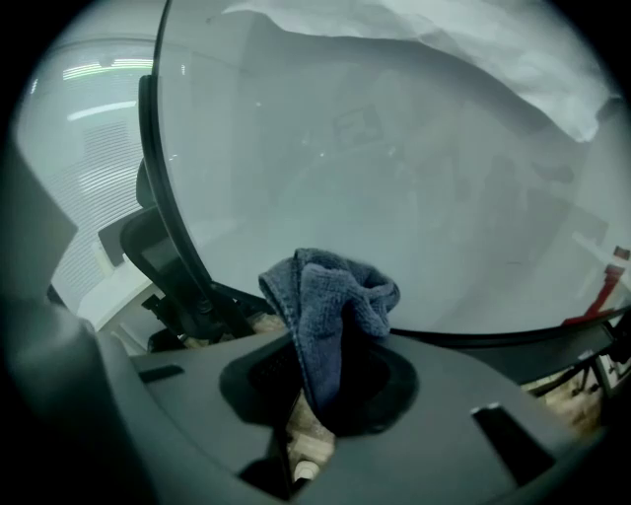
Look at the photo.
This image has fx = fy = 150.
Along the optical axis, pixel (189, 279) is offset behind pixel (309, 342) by 42.1 cm.
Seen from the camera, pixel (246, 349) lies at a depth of 6.1 cm.
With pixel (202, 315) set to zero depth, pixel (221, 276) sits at -39.5 cm.
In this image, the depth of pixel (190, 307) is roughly 50.8 cm.
